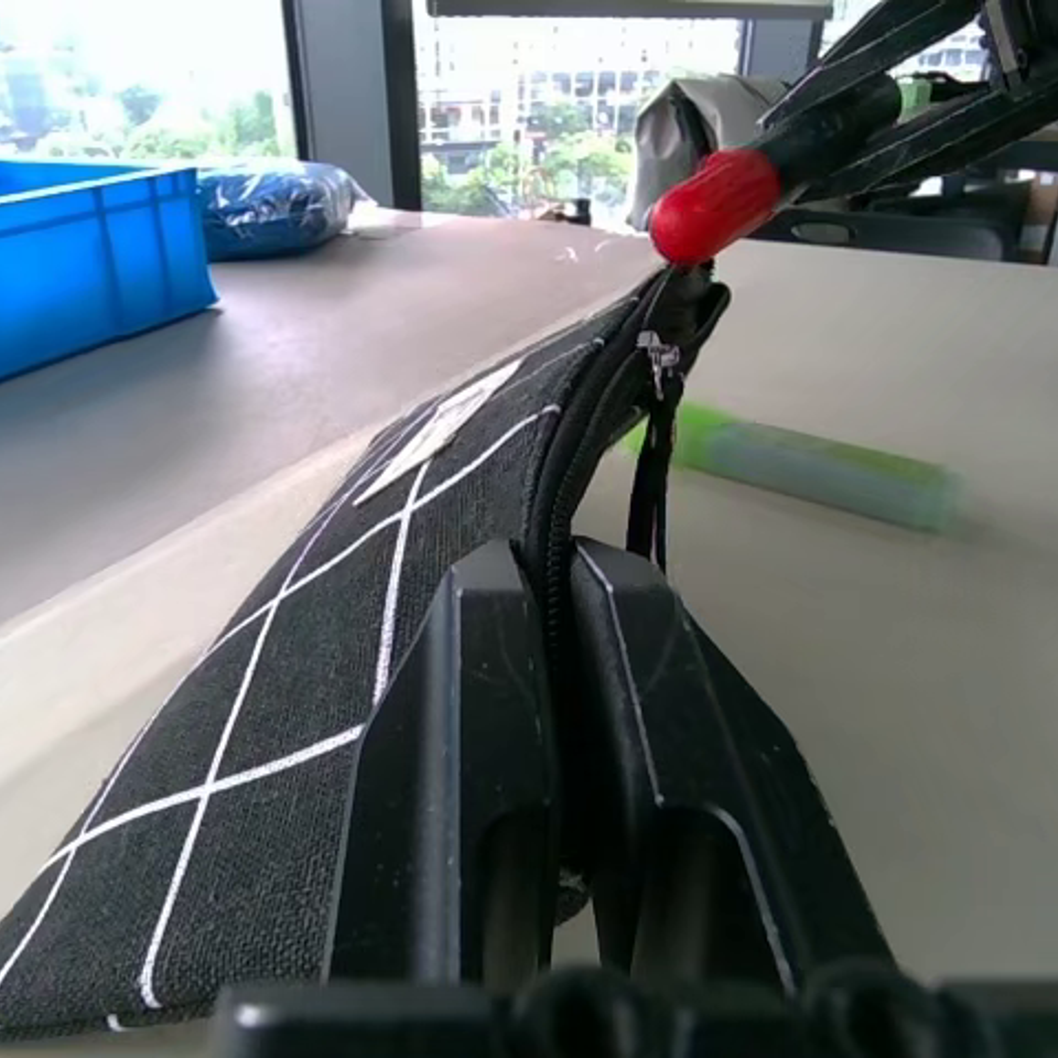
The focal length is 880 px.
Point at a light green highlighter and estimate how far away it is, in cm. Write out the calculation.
Location: (884, 486)
Opposite edges: (806, 499), (821, 440)
Span in the image = √((821 − 806)² + (499 − 440)²) = 61 px
Actual span ≈ 2.0 cm
Depth = focal length × actual span / span in the image = 880 × 2.0 / 61 = 28.9 cm
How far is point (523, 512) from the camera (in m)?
0.105
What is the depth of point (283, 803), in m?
0.125
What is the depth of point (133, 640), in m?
0.226
